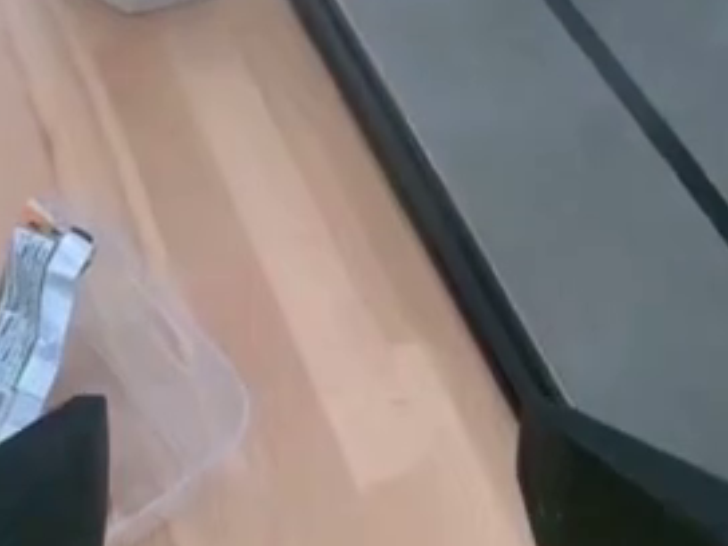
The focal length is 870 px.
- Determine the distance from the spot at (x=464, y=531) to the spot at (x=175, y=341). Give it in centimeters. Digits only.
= 17.2
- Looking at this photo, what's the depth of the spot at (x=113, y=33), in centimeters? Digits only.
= 54.1
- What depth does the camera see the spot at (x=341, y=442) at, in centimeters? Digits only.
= 43.6
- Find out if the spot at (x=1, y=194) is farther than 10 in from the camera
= yep
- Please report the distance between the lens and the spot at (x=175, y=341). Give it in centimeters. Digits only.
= 43.8
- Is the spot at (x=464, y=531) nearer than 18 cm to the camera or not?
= nope
